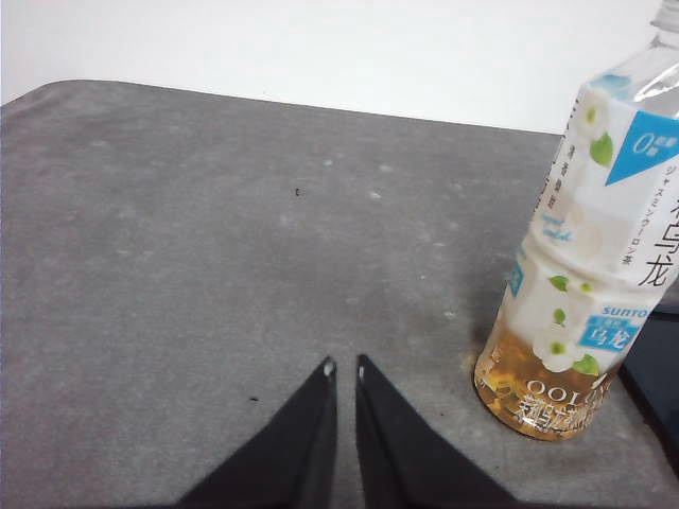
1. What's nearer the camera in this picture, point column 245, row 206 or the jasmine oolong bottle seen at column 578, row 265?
the jasmine oolong bottle seen at column 578, row 265
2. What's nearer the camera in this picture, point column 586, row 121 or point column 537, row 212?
point column 586, row 121
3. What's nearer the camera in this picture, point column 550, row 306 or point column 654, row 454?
point column 550, row 306
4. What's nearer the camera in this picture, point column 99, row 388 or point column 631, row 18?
point column 99, row 388
